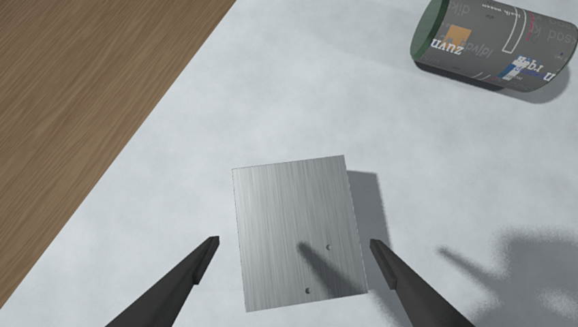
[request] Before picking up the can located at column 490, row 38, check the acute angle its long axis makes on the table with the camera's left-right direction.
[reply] 18°.
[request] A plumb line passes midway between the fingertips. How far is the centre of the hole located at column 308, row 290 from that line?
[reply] 4.1 cm.
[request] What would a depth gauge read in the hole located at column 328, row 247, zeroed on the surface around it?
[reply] 0.3 cm.
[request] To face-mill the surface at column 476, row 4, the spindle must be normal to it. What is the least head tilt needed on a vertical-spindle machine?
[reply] 7°.
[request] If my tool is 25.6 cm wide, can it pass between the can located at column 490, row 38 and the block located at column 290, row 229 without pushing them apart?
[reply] No.
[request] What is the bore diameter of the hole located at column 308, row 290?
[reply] 0.4 cm.
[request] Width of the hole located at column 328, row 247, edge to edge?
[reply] 0.4 cm.
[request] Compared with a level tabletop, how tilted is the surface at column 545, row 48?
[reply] 29°.
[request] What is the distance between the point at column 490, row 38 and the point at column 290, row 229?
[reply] 23.8 cm.
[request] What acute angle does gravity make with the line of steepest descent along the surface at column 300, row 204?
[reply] 90°.
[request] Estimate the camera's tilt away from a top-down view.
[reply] 12°.
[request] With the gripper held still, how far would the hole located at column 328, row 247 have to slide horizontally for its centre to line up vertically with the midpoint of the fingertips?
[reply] 3.0 cm.
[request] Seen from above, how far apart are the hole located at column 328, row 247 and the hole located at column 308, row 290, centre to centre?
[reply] 3.3 cm.
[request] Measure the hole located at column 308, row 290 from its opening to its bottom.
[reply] 0.4 cm.
